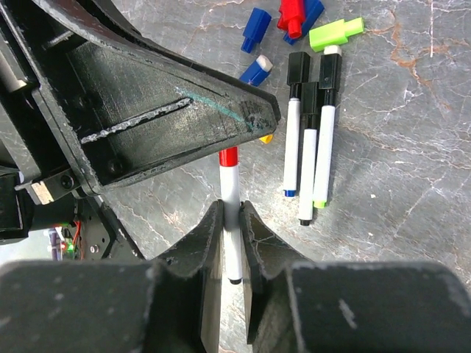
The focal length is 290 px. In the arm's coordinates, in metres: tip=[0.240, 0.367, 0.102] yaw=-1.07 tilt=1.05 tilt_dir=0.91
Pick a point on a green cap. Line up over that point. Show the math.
Green cap: pixel (334, 33)
Going straight down, the gripper lands at: (297, 202)
Offset right in the picture ≈ 0.035 m
Offset up in the picture ≈ 0.116 m
Picture right, in the arm's axes = (cos(yaw), sin(yaw)) = (cos(-1.07), sin(-1.07)) = (0.480, -0.877)
Picture up, in the arm's axes = (-sin(yaw), cos(yaw)) = (0.877, 0.480)
Move = offset right · picture right + offset up · picture up = 0.035 · (0.480, -0.877) + 0.116 · (0.877, 0.480) = (0.119, 0.025) m
Goal = tip + move = (0.240, 0.367) + (0.119, 0.025) = (0.359, 0.392) m
Length of the move = √(0.119² + 0.025²) = 0.122 m
Lined up to begin with (within 0.02 m)? 0.122 ≥ 0.02, so no
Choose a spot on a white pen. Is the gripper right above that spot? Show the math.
White pen: pixel (331, 60)
Going straight down, the gripper lands at: (297, 202)
Offset right in the picture ≈ 0.033 m
Offset up in the picture ≈ 0.097 m
Picture right, in the arm's axes = (cos(yaw), sin(yaw)) = (cos(-1.07), sin(-1.07)) = (0.480, -0.877)
Picture up, in the arm's axes = (-sin(yaw), cos(yaw)) = (0.877, 0.480)
Move = offset right · picture right + offset up · picture up = 0.033 · (0.480, -0.877) + 0.097 · (0.877, 0.480) = (0.101, 0.018) m
Goal = tip + move = (0.240, 0.367) + (0.101, 0.018) = (0.341, 0.385) m
Length of the move = √(0.101² + 0.018²) = 0.103 m
Lined up (within 0.02 m)? 0.103 ≥ 0.02, so no
